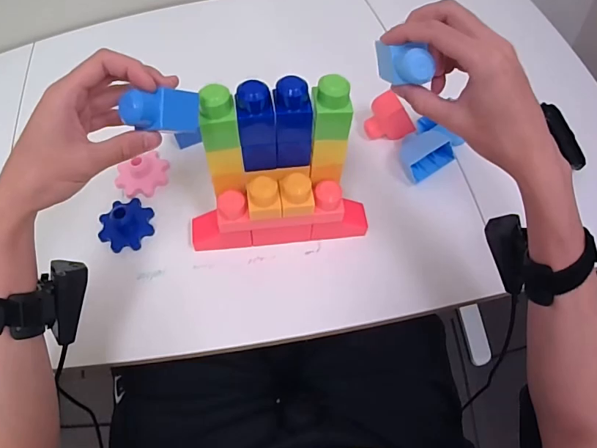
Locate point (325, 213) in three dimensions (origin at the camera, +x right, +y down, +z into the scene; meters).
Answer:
(0.027, -0.011, 0.457)

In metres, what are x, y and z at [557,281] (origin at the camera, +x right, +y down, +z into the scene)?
(0.212, 0.040, 0.318)

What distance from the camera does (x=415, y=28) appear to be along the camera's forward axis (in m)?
0.295

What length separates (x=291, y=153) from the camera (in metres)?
0.414

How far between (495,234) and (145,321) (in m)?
0.360

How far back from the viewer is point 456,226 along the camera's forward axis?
1.687 ft

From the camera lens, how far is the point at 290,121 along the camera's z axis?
1.255 ft

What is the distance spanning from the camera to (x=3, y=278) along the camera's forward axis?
274mm

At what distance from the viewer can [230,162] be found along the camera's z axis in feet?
1.373

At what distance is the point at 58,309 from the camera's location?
1.100ft

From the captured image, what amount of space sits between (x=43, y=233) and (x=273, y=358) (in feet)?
1.107

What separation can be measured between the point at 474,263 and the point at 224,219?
0.288m

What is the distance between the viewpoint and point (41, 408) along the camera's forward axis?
0.963 ft

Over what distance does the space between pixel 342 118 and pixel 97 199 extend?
31.2 cm

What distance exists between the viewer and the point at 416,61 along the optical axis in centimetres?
30.4

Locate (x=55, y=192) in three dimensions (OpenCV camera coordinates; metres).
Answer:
(-0.166, -0.024, 0.279)
